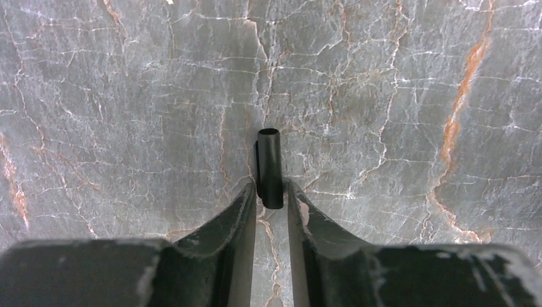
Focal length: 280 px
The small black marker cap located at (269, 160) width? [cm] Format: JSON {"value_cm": 1.4}
